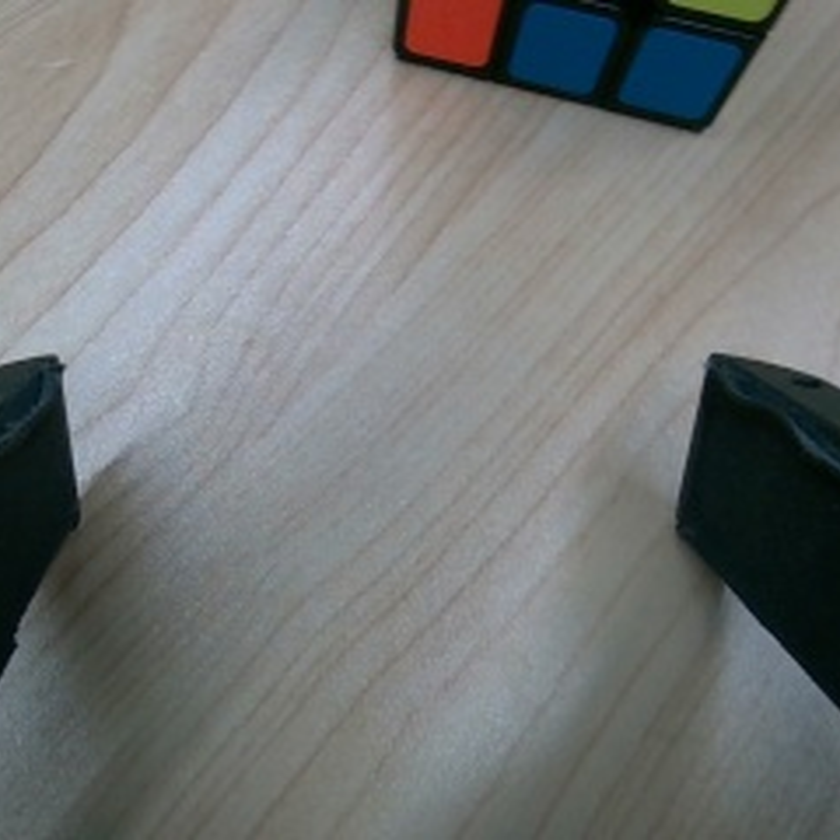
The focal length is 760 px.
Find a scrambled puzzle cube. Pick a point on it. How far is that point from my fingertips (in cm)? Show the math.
Where the fingertips would meet: at (393, 433), depth ≈ 11.2 cm
Scrambled puzzle cube: at (638, 57), depth ≈ 11.8 cm
Ahead = object depth - fingertip depth = 11.8 - 11.2 = 0.6 cm
Right of the fingertips ≈ 3.9 cm
Down from the fingertips ≈ -5.9 cm
Straight-line distance = √(ahead² + right² + down²) = √(0.6² + 3.9² + (-5.9)²) = 7.1 cm
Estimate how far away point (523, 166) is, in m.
0.12
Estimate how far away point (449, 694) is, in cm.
9.2
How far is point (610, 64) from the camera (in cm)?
12.1
